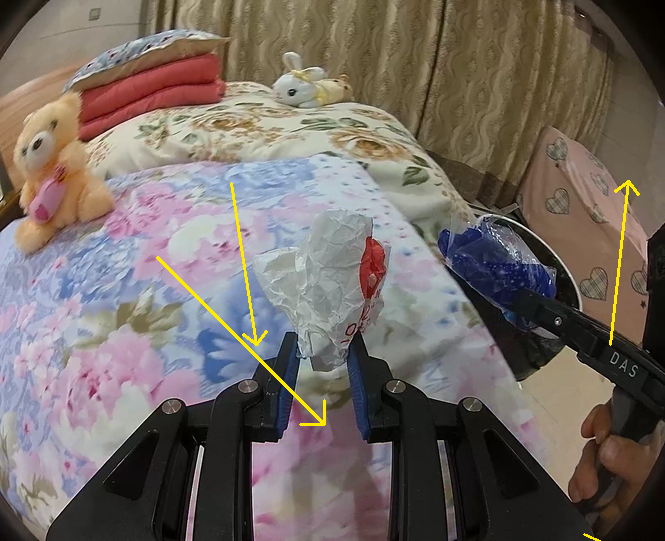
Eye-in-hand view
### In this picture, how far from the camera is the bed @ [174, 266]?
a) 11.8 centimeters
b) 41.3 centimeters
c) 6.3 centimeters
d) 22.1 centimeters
d

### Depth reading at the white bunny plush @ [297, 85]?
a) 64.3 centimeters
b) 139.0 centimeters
a

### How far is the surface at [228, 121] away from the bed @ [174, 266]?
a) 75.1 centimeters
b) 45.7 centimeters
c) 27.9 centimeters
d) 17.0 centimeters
b

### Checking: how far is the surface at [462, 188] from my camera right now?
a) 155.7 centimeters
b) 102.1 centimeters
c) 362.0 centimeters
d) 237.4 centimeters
a

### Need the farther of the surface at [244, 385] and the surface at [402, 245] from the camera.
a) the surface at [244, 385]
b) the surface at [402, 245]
b

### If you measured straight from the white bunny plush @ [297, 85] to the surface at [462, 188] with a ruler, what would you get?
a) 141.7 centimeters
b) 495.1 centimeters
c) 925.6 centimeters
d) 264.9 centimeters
a

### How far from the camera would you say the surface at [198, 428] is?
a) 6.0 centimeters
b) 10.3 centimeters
a

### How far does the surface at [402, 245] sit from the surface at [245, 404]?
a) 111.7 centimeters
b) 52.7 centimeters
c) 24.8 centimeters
c

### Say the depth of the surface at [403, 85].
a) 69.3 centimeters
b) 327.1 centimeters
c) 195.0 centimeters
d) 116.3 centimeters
d

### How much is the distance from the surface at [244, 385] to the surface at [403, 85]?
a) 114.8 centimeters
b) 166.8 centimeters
b

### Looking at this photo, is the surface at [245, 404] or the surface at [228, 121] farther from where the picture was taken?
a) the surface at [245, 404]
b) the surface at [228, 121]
b

